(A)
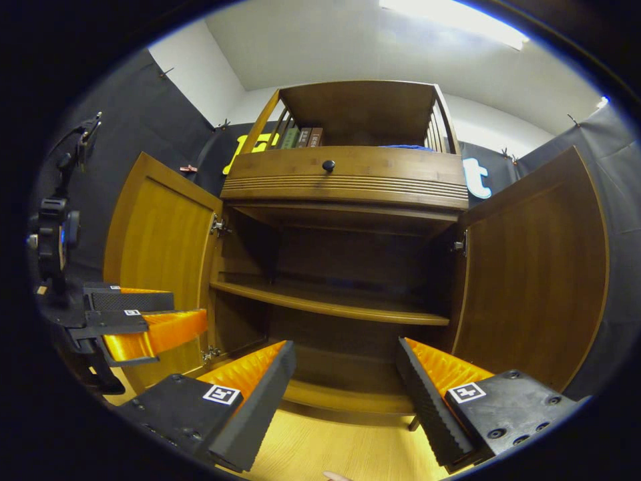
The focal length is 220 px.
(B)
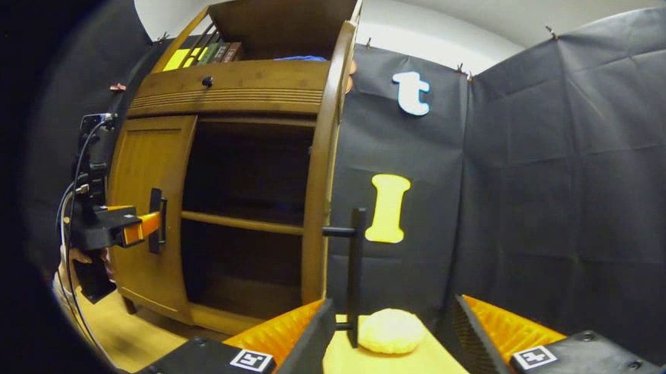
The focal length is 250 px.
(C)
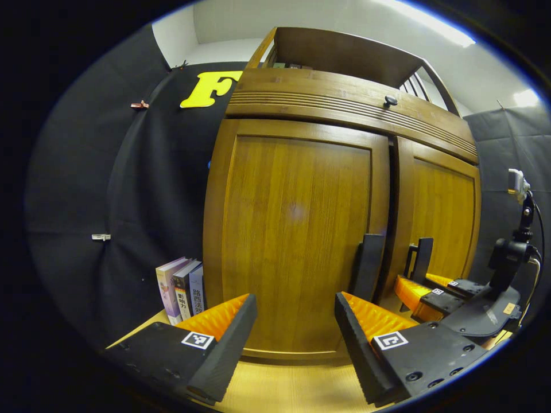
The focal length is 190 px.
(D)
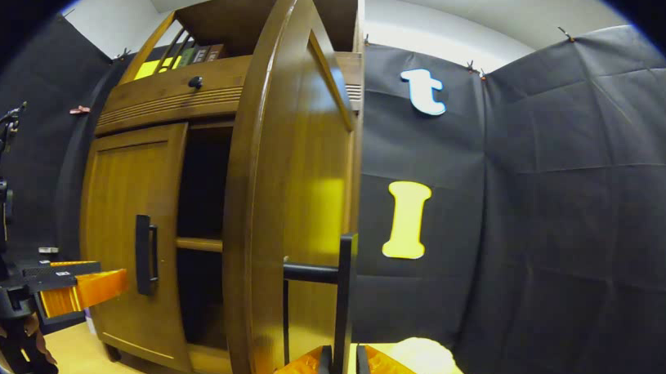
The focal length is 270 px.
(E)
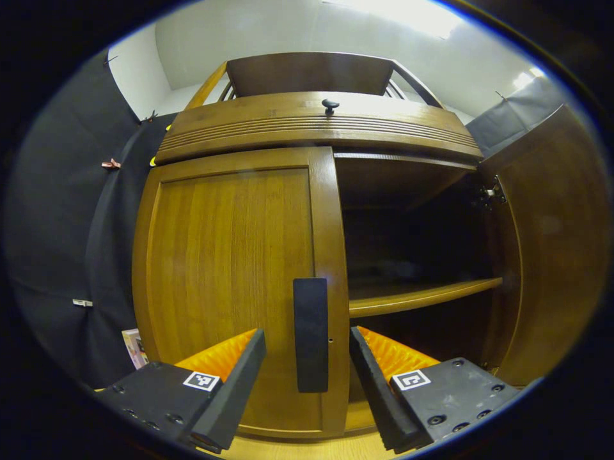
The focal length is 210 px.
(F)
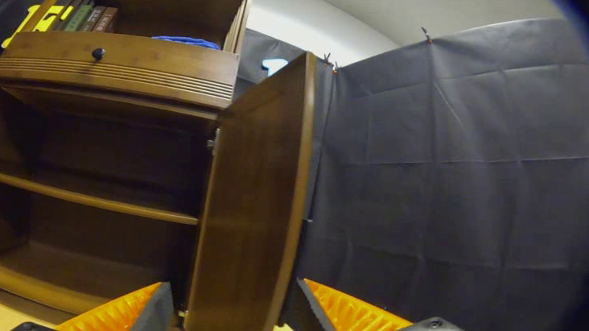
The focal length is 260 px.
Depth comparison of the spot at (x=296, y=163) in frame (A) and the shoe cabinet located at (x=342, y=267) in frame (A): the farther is the shoe cabinet located at (x=342, y=267) in frame (A).
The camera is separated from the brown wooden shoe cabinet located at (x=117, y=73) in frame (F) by 367 mm.
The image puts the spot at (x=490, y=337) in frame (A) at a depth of 193 mm.
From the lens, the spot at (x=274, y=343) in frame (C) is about 261 mm away.
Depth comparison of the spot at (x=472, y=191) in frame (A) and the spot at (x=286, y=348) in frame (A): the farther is the spot at (x=472, y=191) in frame (A).
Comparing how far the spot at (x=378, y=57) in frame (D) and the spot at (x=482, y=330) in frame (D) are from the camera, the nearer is the spot at (x=482, y=330) in frame (D).
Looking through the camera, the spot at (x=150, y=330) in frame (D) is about 327 mm away.
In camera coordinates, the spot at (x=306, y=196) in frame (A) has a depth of 421 mm.
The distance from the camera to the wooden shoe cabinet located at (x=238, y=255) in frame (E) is 213 mm.
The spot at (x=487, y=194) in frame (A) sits 834 mm from the camera.
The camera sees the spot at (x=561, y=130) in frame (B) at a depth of 508 mm.
